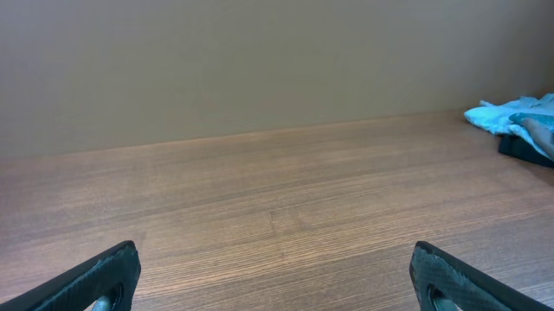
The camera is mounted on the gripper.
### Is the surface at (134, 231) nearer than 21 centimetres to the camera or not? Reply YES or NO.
NO

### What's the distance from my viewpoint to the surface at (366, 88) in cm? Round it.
65 centimetres

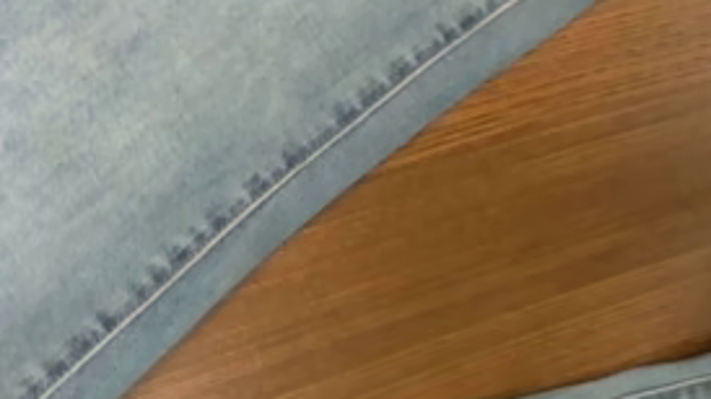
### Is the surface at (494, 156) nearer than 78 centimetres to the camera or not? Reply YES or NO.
YES

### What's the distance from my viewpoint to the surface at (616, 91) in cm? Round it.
37 centimetres

